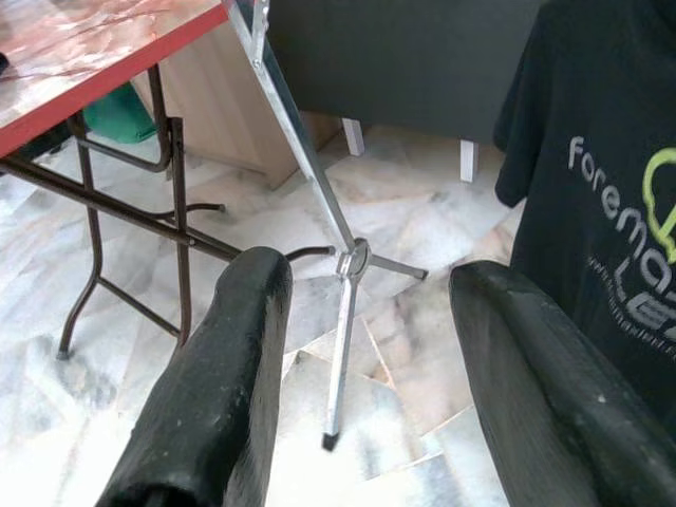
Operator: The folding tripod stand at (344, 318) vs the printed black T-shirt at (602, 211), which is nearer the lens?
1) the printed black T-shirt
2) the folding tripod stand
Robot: 1)
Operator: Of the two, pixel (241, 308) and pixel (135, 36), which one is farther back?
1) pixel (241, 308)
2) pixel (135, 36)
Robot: 2)
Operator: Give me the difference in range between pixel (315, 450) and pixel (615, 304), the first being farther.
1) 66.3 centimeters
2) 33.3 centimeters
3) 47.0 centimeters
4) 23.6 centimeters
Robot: 3)
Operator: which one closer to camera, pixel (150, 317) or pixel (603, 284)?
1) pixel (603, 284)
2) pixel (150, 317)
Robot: 1)
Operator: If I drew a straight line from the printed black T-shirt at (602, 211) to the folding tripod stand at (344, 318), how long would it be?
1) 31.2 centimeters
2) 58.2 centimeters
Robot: 2)
